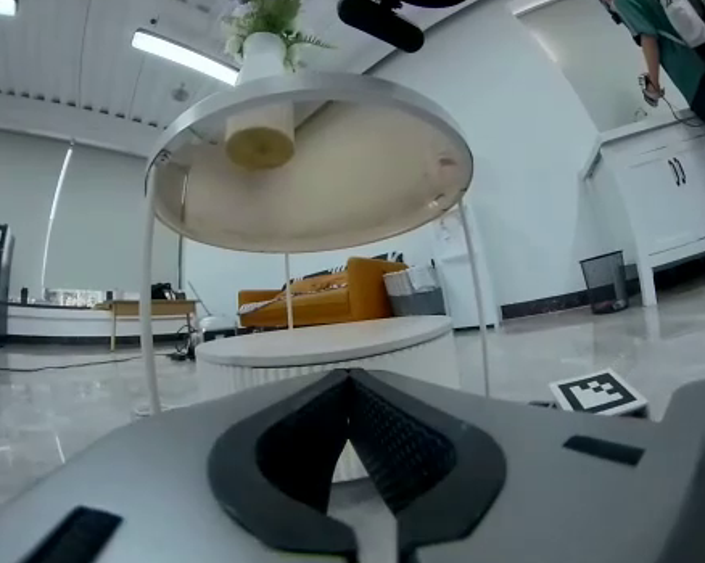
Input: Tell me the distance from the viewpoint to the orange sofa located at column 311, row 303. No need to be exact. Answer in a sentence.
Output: Along the camera's viewing axis, the orange sofa located at column 311, row 303 is 169 centimeters out.
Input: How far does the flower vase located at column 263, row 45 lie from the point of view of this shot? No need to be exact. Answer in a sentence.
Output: From where the picture was taken, the flower vase located at column 263, row 45 is about 26 centimeters away.
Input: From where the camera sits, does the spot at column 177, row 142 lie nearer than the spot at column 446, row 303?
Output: yes
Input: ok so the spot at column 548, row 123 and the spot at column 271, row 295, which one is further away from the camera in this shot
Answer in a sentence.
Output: Between the spot at column 548, row 123 and the spot at column 271, row 295, the greater distance from the camera belongs to the spot at column 271, row 295.
